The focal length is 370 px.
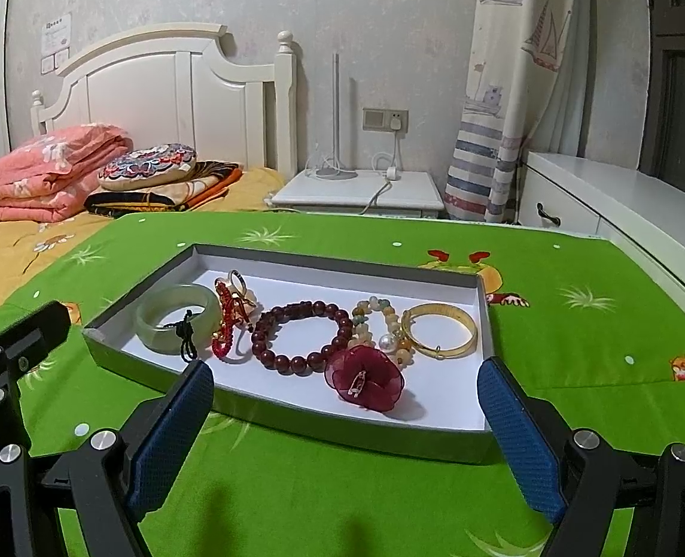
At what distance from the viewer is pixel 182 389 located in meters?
0.085

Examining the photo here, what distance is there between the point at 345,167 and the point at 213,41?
766mm

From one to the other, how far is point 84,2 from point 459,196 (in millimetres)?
2032

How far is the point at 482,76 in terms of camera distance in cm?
94.4

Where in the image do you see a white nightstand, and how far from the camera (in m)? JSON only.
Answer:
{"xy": [356, 192], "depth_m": 1.146}

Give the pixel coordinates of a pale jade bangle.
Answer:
(159, 318)

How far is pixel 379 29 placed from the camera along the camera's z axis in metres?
1.150

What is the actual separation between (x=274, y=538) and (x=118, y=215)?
121.4 centimetres

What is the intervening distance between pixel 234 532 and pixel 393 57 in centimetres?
143.9

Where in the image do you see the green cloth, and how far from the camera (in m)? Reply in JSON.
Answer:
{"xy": [344, 530], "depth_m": 0.154}

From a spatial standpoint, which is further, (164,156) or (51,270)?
(164,156)

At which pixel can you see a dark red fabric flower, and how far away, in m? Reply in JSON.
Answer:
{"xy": [365, 372], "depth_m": 0.211}

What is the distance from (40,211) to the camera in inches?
41.37

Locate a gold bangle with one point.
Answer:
(440,330)

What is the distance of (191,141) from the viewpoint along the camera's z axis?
1.410 m

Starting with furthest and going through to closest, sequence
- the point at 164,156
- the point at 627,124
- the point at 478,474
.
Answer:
the point at 164,156 → the point at 627,124 → the point at 478,474

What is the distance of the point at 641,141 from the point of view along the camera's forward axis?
76.2cm

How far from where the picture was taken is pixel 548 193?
0.721 meters

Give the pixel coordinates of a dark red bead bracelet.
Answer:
[303, 336]

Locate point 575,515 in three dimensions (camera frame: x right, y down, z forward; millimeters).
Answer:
(40, 42, 45)

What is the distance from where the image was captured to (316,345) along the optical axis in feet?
0.910

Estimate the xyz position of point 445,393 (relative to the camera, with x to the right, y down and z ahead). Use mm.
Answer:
(68, 77, 232)

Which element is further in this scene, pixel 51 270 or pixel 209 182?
pixel 209 182
